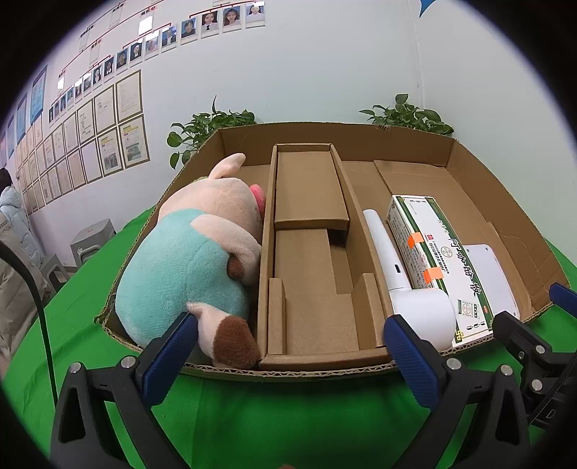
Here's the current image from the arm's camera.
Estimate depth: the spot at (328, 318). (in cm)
The camera is 14.8 centimetres from the spot at (328, 318).

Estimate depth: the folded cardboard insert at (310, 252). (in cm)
The camera is 18.9 centimetres from the folded cardboard insert at (310, 252).

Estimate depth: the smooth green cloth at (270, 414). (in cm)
The camera is 12.6 centimetres from the smooth green cloth at (270, 414).

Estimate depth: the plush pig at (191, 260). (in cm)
The camera is 11.3 centimetres from the plush pig at (191, 260).

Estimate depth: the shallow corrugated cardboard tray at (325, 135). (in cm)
The camera is 32.9 centimetres from the shallow corrugated cardboard tray at (325, 135).

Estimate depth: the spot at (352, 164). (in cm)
The camera is 35.1 centimetres from the spot at (352, 164).

